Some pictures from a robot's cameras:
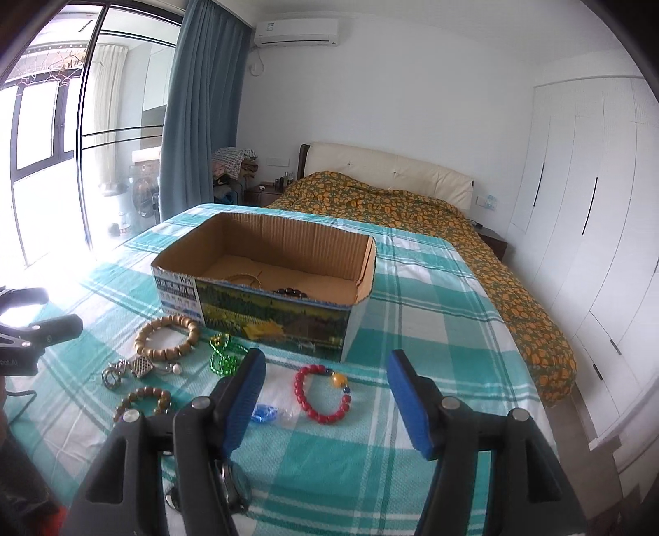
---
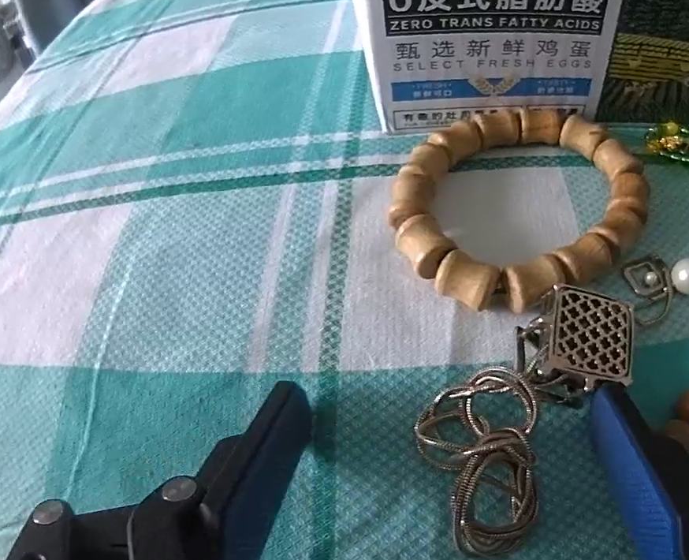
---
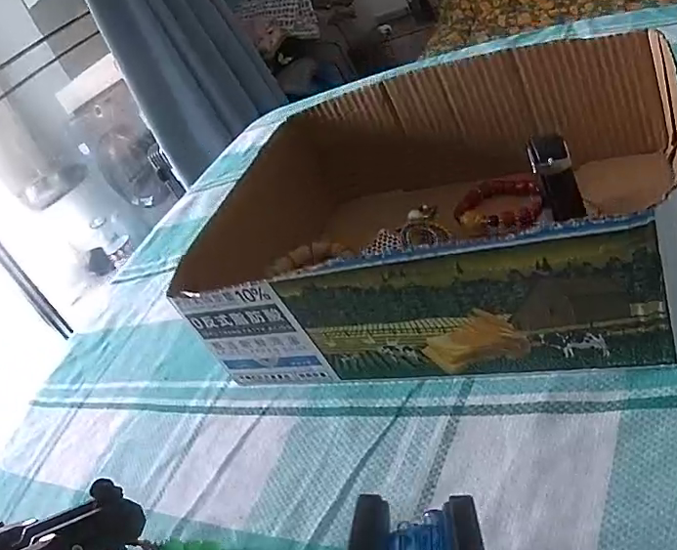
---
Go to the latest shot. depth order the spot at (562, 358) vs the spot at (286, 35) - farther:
the spot at (286, 35)
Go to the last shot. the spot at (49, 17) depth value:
256.3 centimeters
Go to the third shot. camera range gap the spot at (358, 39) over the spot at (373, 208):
207.7 centimeters
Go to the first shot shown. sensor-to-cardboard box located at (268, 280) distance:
42.5 centimeters
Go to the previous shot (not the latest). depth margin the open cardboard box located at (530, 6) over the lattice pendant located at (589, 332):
2.3 centimeters
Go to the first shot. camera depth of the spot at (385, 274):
49.8 centimeters
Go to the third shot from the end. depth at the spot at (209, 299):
28.3 centimeters
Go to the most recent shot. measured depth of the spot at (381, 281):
27.0 centimeters
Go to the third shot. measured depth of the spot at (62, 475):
41.0 centimeters
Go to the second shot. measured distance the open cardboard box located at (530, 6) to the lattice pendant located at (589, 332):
10.7 centimeters
